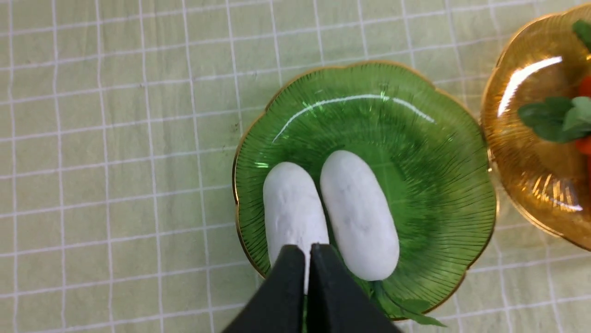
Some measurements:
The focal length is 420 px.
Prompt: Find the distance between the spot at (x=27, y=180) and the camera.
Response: I'd estimate 43.1 centimeters.

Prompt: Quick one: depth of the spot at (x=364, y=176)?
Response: Roughly 37.4 centimeters from the viewpoint.

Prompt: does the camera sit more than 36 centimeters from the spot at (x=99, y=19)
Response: Yes.

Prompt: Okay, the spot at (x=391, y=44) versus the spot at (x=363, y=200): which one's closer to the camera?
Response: The spot at (x=363, y=200) is nearer the lens.

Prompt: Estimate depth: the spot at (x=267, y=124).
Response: Estimated at 40.1 centimeters.

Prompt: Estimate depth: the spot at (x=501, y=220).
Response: Estimated at 41.3 centimeters.

